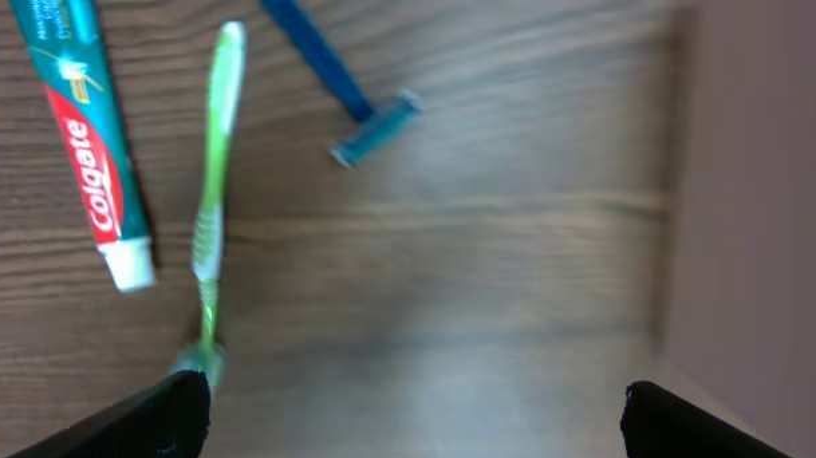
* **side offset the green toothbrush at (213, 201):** left: 0.093 meters
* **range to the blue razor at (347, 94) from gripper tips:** 0.149 meters
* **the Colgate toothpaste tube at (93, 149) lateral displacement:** left: 0.136 meters
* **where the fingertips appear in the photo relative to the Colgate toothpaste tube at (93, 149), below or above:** below
